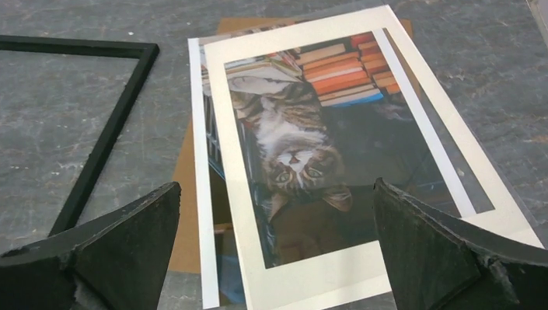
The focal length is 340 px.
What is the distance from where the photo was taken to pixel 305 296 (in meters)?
0.329

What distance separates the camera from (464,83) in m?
0.444

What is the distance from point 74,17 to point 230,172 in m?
0.445

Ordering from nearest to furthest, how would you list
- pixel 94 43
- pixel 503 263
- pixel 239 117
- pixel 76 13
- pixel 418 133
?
pixel 503 263, pixel 418 133, pixel 239 117, pixel 94 43, pixel 76 13

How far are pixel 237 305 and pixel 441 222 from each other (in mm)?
282

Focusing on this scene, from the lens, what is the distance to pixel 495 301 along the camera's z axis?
0.065 metres

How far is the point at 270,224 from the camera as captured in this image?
36.9 centimetres

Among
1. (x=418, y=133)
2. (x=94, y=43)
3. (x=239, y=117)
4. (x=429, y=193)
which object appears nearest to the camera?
(x=429, y=193)

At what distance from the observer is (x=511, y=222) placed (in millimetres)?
346

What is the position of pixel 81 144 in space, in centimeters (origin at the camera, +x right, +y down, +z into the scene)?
(-25.7, -1.5, 45.0)

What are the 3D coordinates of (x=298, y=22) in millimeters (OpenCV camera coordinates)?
(40, -210, 531)

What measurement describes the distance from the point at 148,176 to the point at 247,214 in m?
0.136

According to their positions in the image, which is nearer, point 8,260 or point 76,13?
point 8,260

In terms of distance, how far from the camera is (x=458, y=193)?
0.367m

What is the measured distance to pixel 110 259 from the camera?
3.47 inches

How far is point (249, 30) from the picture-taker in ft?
1.742

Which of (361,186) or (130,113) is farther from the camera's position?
(130,113)

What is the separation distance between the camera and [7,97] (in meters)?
0.508

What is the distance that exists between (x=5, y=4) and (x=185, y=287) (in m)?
0.660

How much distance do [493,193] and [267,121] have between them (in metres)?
0.276

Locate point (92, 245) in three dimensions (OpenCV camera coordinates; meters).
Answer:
(-0.043, 0.022, 0.080)

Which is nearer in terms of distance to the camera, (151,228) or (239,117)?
(151,228)

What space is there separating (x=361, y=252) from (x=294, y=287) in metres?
0.076
